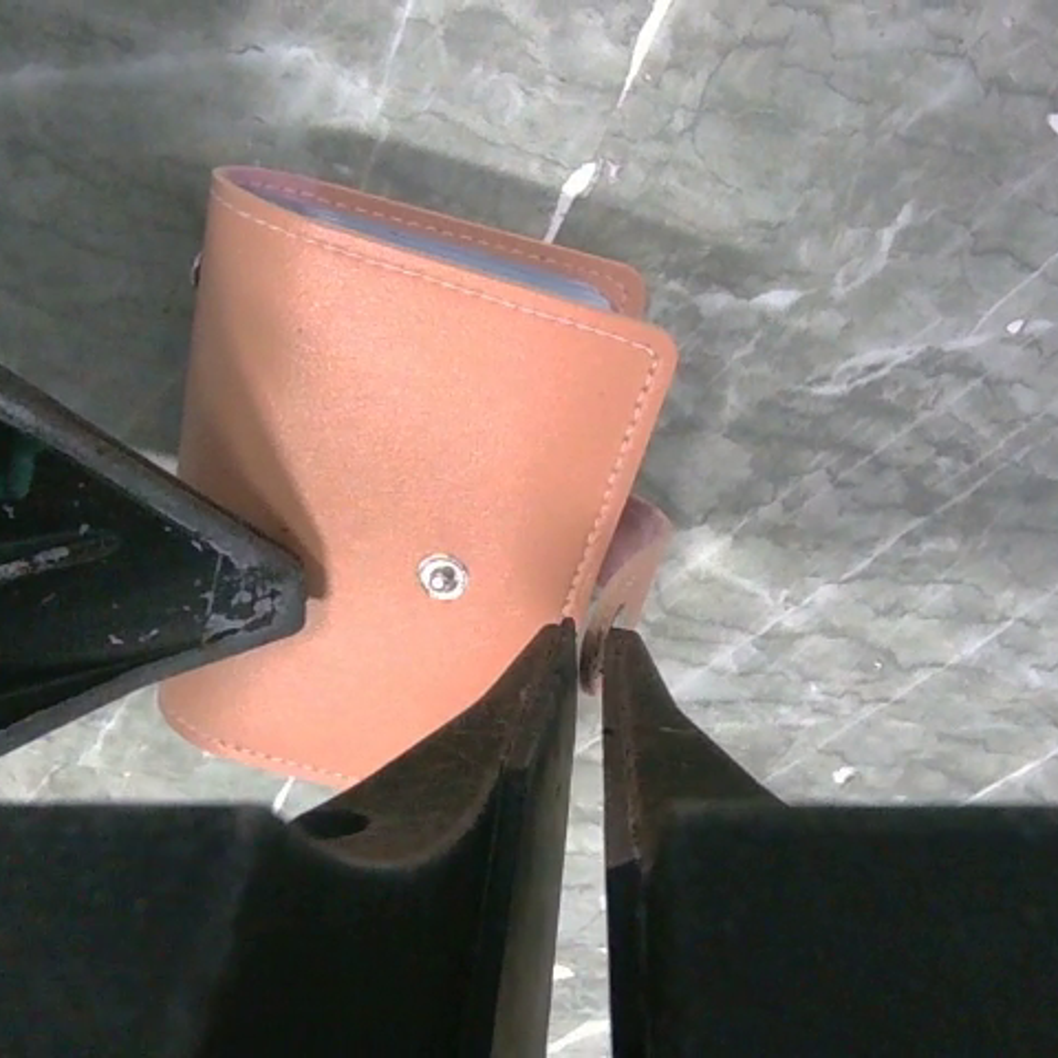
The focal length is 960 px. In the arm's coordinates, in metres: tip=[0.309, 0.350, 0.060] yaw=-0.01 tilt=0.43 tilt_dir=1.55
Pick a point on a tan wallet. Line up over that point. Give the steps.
Tan wallet: pixel (433, 364)
Spot straight below the gripper: (590, 586)
Gap right in the picture ≈ -0.023 m
Gap up in the picture ≈ 0.039 m
Picture right, in the arm's axes = (cos(yaw), sin(yaw)) = (cos(-0.01), sin(-0.01)) = (1.000, -0.010)
Picture up, in the arm's axes = (-sin(yaw), cos(yaw)) = (0.010, 1.000)
Move = gap right · picture right + gap up · picture up = -0.023 · (1.000, -0.010) + 0.039 · (0.010, 1.000) = (-0.023, 0.039) m
Target = tip + move = (0.309, 0.350) + (-0.023, 0.039) = (0.286, 0.389) m
Distance to move = √((-0.023)² + 0.039²) = 0.045 m
Lined up to begin with (within 0.02 m)? 0.045 ≥ 0.02, so no
